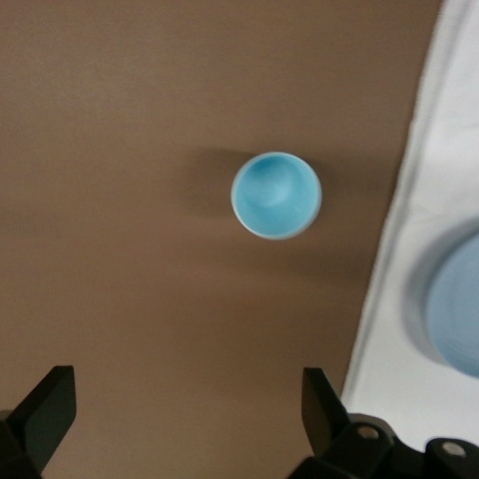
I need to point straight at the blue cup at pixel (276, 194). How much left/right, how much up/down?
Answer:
Right by 78 mm / up by 93 mm.
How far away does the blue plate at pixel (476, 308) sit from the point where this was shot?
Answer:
442 mm.
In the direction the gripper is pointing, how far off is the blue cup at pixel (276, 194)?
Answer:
254 mm.
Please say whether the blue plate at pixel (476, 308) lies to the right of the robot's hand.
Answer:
Yes.
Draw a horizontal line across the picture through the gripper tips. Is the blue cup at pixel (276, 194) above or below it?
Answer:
Above.
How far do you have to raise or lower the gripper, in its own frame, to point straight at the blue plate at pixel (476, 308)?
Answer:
Down by 37 mm.
